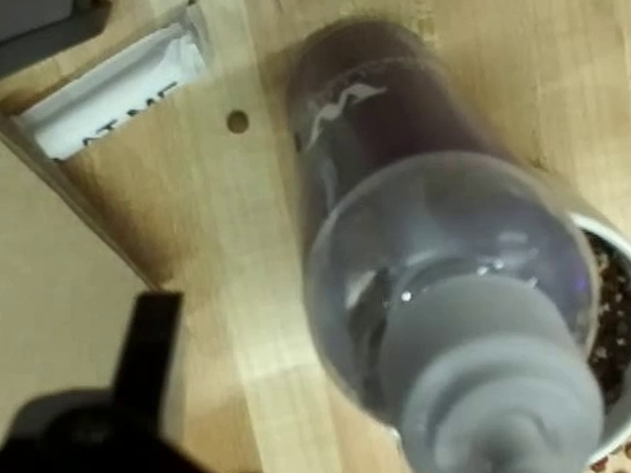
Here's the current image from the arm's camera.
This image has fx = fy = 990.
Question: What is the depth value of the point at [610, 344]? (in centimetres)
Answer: 27.9 cm

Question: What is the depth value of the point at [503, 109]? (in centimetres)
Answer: 29.6 cm

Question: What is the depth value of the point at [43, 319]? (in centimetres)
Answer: 28.4 cm

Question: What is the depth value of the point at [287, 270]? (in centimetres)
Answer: 31.2 cm

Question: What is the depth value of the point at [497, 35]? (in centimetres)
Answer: 28.9 cm

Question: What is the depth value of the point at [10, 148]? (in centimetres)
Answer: 26.5 cm

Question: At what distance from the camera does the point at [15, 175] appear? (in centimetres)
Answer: 26.7 cm

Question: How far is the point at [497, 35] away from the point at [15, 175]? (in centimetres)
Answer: 14.3 cm

